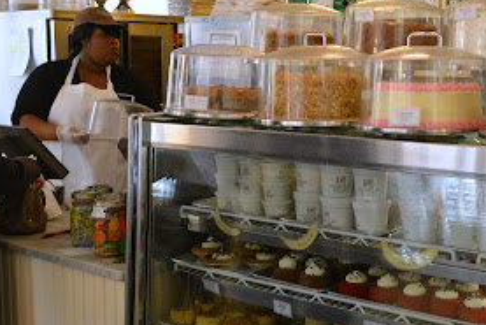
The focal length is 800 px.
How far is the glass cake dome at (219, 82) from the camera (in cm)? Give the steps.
Opposite edges: (167, 80), (258, 80)
Real span ≈ 28.1 cm
Span in pixels = 258 − 167 = 91 px
Depth = focal length × real span / span in pixels = 800 × 28.1 / 91 = 247.0 cm
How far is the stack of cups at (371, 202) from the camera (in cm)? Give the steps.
Opposite edges: (371, 169), (370, 235)
Real span ≈ 18.0 cm
Span in pixels = √((371 − 370)² + (235 − 169)²) = 66 px
Depth = focal length × real span / span in pixels = 800 × 18.0 / 66 = 218.2 cm
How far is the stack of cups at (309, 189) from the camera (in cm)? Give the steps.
Opposite edges: (307, 163), (307, 223)
Real span ≈ 17.6 cm
Span in pixels = 223 − 163 = 60 px
Depth = focal length × real span / span in pixels = 800 × 17.6 / 60 = 234.7 cm
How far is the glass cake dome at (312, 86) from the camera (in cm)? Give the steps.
Opposite edges: (259, 84), (364, 84)
Real span ≈ 29.0 cm
Span in pixels = 364 − 259 = 105 px
Depth = focal length × real span / span in pixels = 800 × 29.0 / 105 = 221.0 cm
